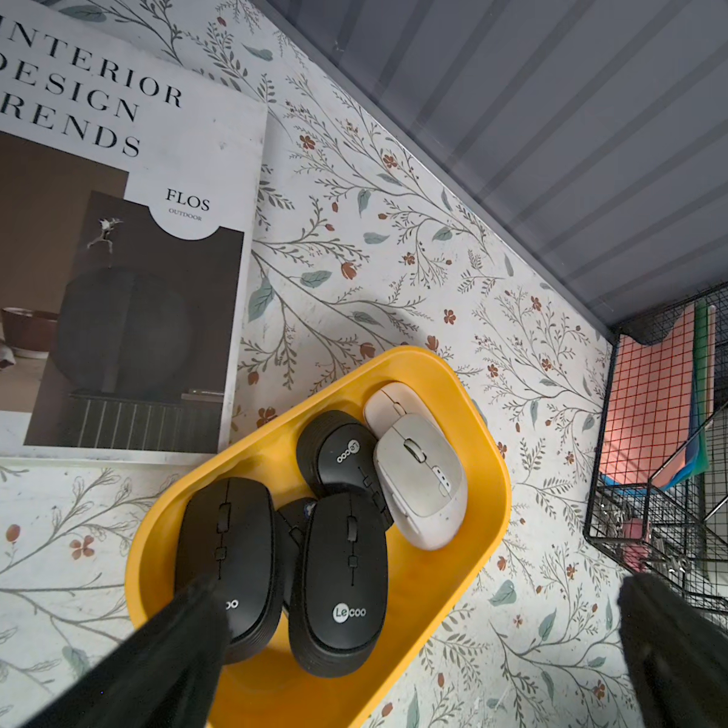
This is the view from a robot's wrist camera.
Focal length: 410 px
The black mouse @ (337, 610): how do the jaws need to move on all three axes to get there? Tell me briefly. Shift 4.8 centimetres to the left, 14.1 centimetres down and 9.0 centimetres forward.
